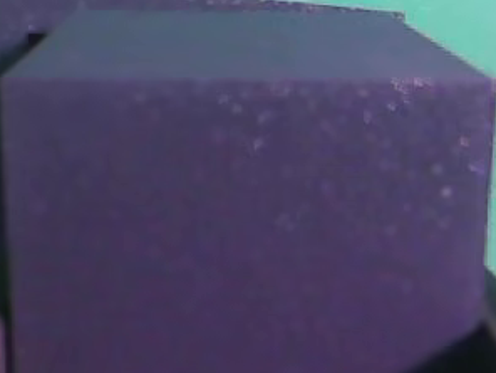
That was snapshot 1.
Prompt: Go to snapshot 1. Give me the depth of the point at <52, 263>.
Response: 9.5 cm

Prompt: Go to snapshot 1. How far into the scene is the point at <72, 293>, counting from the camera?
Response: 9.6 cm

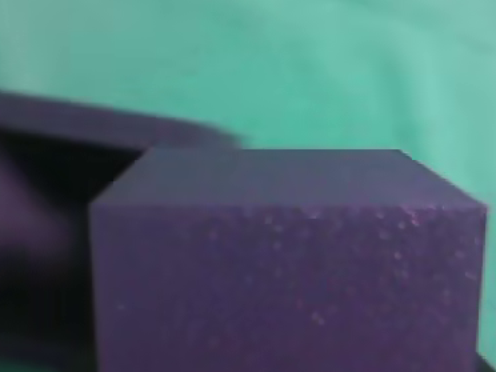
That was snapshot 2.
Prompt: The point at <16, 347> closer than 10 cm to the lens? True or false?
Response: False

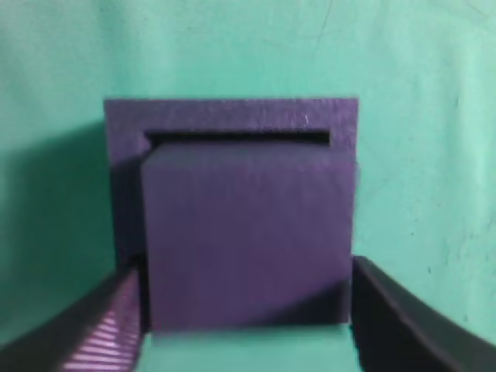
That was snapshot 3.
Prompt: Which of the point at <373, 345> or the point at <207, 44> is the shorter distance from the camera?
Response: The point at <373, 345>

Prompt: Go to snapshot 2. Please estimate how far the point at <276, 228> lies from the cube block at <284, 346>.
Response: 1.7 cm

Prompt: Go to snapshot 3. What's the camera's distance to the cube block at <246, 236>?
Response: 10.5 cm

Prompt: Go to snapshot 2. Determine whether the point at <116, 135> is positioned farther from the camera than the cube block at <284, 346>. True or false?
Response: True

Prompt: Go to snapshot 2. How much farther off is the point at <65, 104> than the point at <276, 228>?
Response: 11.1 cm

